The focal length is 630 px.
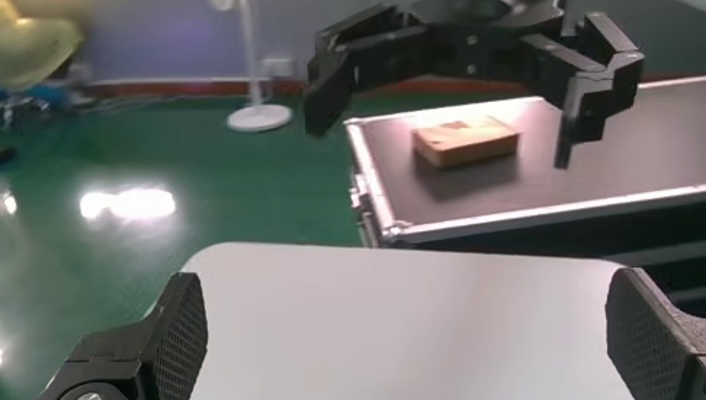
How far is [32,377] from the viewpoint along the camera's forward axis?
175.9 centimetres

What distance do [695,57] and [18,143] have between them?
3524mm

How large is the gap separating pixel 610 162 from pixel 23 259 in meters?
2.015

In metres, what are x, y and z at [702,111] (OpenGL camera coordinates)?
(1.125, 0.284, -2.037)

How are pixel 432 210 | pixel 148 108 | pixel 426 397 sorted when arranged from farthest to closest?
pixel 148 108 → pixel 432 210 → pixel 426 397

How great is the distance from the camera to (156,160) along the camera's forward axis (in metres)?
3.063

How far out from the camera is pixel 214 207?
2.656 m

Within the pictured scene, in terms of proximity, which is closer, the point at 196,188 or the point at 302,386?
the point at 302,386

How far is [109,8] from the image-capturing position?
3673mm

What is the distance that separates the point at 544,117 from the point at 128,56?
8.807 feet

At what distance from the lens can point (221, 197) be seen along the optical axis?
274.4 centimetres

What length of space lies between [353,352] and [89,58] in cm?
364.3

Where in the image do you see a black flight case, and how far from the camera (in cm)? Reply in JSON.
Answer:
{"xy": [634, 169], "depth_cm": 164.7}

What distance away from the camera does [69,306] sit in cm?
206.2

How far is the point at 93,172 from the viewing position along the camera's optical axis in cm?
295.5

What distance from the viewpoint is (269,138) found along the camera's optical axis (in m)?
3.314

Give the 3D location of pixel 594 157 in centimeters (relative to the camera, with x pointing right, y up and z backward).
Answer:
(65.7, 11.2, -171.8)

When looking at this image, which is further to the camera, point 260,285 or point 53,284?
point 53,284
